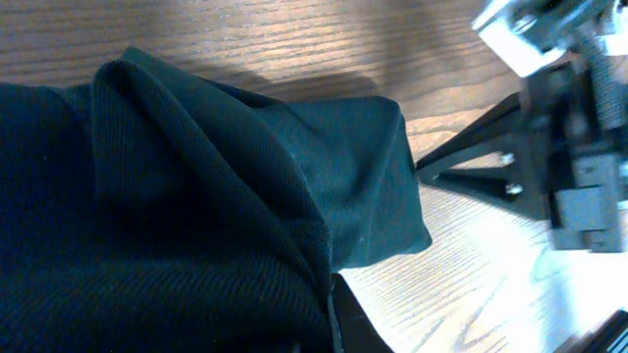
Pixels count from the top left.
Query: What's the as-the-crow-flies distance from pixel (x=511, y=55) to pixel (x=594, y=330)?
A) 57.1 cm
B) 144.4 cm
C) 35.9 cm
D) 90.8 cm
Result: A
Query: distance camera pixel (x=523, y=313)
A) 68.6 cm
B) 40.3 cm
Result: B
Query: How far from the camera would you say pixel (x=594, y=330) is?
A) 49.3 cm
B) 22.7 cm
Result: A
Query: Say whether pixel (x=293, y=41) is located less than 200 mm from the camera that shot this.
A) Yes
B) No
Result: B
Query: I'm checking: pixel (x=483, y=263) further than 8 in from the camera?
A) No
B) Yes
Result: B
